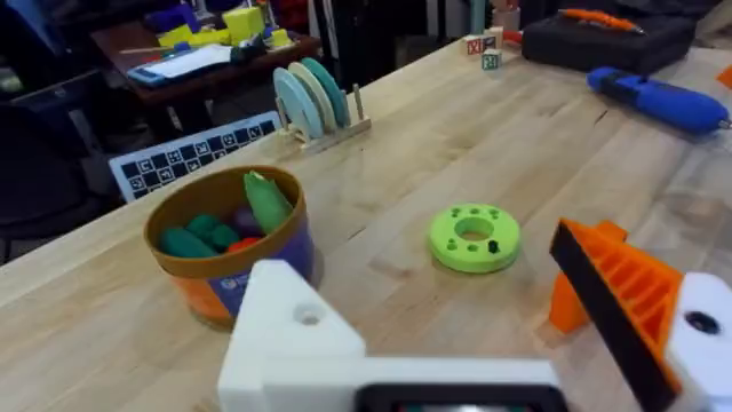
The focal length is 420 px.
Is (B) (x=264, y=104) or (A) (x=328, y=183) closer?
(A) (x=328, y=183)

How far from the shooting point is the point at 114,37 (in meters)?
2.188

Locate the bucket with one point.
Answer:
(230, 245)

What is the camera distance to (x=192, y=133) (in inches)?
62.26

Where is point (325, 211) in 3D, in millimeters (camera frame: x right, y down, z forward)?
(-46, 1, 510)

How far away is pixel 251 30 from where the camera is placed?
5.034ft

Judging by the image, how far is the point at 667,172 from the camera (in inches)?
18.86

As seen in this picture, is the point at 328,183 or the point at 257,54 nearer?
the point at 328,183

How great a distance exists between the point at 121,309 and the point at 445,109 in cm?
54.1

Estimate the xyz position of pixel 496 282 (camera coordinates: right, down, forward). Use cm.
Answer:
(12.3, 6.6, 38.3)

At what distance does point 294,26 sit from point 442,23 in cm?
124.7

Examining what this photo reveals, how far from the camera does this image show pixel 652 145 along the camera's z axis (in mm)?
526

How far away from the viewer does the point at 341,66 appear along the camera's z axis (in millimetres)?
2634

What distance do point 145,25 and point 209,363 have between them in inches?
95.14

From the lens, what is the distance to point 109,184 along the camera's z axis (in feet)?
4.967

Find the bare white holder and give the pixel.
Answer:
(292,326)

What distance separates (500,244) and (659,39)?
0.531 m

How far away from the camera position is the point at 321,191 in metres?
0.547

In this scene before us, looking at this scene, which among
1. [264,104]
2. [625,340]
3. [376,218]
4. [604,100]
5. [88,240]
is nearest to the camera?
[625,340]
